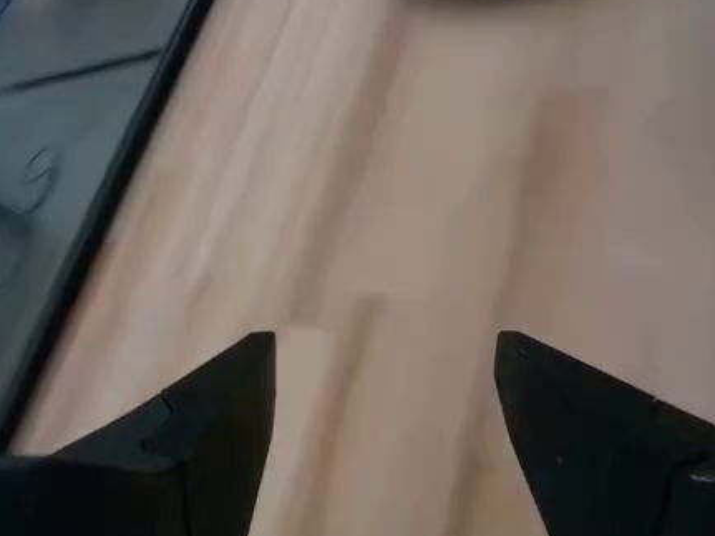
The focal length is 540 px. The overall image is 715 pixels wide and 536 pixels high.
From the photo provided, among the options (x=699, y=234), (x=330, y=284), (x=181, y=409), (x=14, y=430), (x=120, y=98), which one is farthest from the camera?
(x=120, y=98)

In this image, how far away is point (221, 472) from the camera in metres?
0.07

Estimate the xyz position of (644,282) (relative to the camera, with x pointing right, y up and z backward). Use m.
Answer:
(0.132, -0.007, -0.249)

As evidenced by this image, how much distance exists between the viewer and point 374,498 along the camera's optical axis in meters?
0.27

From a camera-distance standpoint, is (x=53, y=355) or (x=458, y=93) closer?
(x=458, y=93)

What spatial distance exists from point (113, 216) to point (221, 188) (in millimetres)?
137

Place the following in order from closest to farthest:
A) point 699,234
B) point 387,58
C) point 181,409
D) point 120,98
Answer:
point 181,409
point 699,234
point 387,58
point 120,98

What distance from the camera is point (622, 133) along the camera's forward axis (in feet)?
0.93

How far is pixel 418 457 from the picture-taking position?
0.27 m

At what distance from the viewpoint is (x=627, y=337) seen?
24.3cm

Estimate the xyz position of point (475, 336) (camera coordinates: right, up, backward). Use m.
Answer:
(0.061, -0.035, -0.279)

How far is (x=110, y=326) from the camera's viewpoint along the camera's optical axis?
0.44 m

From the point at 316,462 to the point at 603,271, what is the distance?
7.09 inches

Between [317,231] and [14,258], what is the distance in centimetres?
255.3

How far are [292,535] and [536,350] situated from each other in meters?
0.24

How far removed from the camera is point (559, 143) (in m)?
0.30

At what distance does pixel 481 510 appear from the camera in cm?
24.4

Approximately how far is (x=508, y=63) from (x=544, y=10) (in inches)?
1.70

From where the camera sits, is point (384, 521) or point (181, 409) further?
point (384, 521)

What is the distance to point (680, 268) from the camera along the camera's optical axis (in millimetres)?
243

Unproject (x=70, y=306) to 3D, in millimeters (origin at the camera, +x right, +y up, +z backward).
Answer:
(-260, -35, -480)

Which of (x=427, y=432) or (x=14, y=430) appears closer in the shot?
(x=427, y=432)

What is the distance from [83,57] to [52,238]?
1244mm
